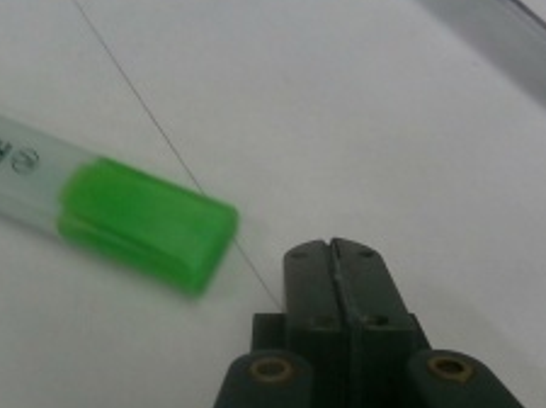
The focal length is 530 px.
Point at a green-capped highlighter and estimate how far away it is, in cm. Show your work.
Location: (122, 212)
Opposite edges: (16, 217), (50, 136)
Span in the image = sqrt((50 - 16)**2 + (217 - 136)**2) = 88 px
Actual span ~ 2.3 cm
Distance = focal length * actual span / span in the image = 530 * 2.3 / 88 = 13.9 cm
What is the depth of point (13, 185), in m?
0.133
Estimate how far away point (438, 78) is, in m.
0.157
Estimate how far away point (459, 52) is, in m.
0.161
